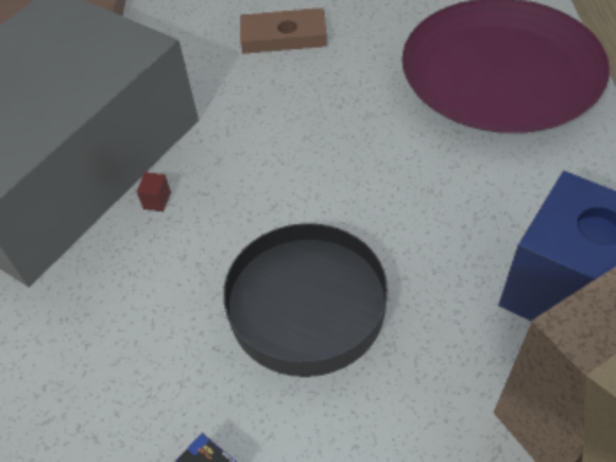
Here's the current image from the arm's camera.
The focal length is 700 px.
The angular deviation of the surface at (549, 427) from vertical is 0°.
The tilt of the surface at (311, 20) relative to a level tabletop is 0°.
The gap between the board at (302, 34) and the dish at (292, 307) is 0.23m.
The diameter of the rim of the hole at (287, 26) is 0.02m.
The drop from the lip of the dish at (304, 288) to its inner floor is 0.02m.
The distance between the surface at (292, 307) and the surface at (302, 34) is 0.29m.
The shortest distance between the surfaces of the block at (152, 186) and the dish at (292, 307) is 0.09m.
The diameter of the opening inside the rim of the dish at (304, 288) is 0.11m.
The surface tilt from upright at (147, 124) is 0°.
